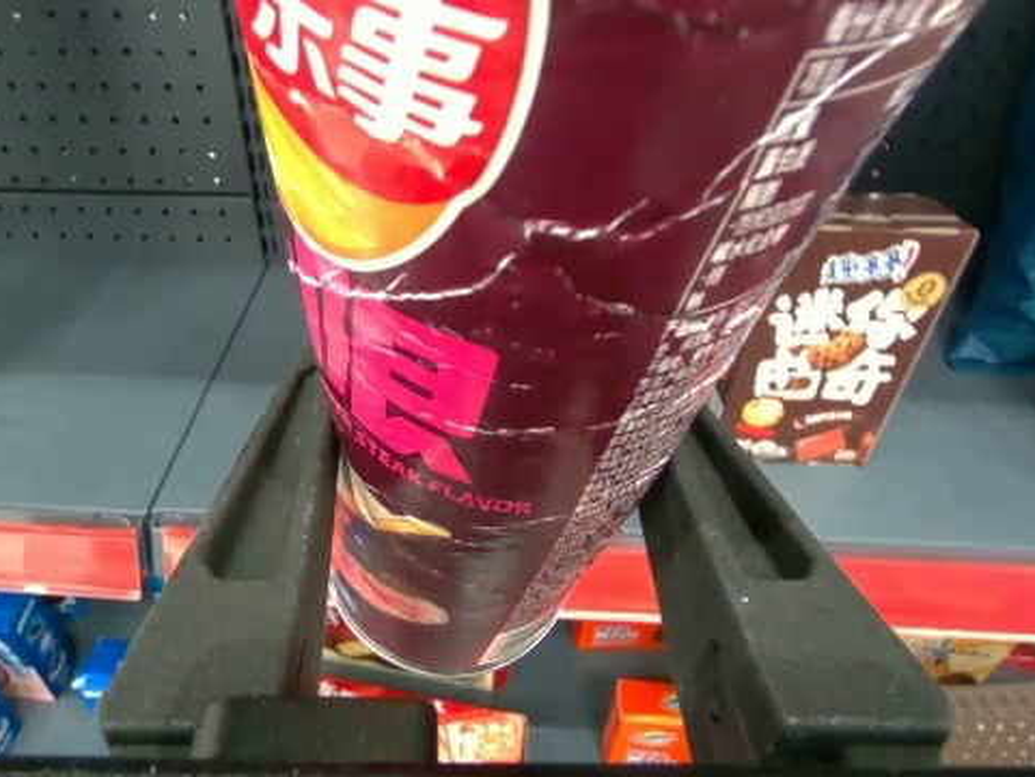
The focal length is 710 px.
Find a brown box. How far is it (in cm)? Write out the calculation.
Pixel: (833, 346)
Opposite edges: (778, 458), (909, 195)
Size in the image = √((909 − 778)² + (458 − 195)²) = 294 px
Real size ≈ 15.0 cm
Depth = focal length × real size ÷ size in the image = 710 × 15.0 ÷ 294 = 36.2 cm
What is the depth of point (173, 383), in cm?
47.0
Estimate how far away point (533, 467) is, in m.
0.080
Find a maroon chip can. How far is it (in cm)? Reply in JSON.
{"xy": [563, 162], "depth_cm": 4.9}
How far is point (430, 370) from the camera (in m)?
0.071
